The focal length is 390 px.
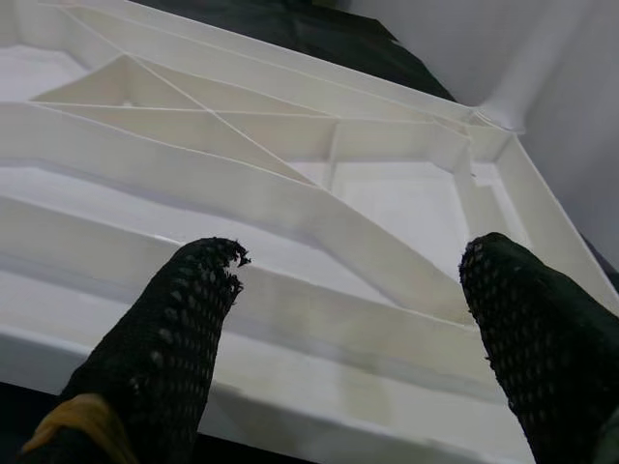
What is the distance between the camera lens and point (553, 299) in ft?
0.224

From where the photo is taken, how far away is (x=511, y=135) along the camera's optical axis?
334mm

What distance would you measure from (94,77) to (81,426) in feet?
0.737

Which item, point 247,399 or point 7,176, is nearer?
point 247,399

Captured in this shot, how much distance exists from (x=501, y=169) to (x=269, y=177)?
0.231m

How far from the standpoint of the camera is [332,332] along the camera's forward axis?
0.148 metres

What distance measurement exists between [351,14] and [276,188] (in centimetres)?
86.2

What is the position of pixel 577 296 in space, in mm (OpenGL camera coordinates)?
(47, -12, -68)

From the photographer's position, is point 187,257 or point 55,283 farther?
point 55,283

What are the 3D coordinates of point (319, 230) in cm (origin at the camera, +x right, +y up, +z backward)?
(0.5, -0.2, -18.9)

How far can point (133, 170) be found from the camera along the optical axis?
7.13 inches

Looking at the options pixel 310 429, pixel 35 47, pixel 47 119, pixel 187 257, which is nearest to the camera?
pixel 187 257

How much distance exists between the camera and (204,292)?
0.261ft

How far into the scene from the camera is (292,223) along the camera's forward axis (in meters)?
0.190

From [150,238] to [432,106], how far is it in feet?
0.900

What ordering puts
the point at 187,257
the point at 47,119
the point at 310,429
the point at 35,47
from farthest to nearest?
the point at 35,47 → the point at 47,119 → the point at 310,429 → the point at 187,257

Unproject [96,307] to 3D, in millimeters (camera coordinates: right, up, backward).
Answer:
(-74, -29, -136)

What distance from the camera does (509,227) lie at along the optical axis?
0.259 m

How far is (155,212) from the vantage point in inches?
7.08

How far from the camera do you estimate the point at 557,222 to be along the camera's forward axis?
0.241 metres

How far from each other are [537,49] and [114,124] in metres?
0.387

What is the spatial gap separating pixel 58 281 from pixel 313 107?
22.3 centimetres

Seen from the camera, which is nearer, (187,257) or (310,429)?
(187,257)
